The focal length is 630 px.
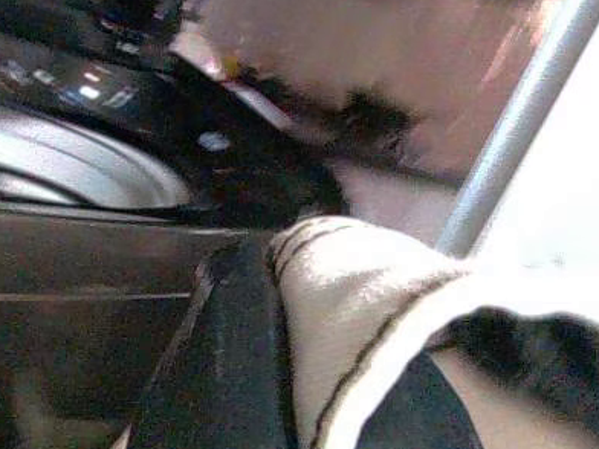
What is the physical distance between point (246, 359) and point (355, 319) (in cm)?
1.2

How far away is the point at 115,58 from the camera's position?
29.77 inches

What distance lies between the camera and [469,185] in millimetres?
652

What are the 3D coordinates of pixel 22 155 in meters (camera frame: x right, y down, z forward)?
(-0.328, -0.082, 0.701)

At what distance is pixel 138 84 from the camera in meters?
0.771

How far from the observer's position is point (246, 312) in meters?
0.072

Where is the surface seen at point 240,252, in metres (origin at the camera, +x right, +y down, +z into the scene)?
(-0.008, 0.004, 0.087)

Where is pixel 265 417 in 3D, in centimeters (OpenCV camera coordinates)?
(-0.3, 1.9, 6.0)

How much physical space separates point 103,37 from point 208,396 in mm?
751

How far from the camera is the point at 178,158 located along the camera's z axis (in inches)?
30.56

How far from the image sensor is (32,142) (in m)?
0.713

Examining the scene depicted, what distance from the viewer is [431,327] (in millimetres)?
65

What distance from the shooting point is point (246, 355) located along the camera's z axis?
0.216ft

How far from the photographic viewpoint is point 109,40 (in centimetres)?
73.9

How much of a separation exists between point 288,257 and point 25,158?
0.697 meters

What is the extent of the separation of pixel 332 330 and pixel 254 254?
2.3 centimetres
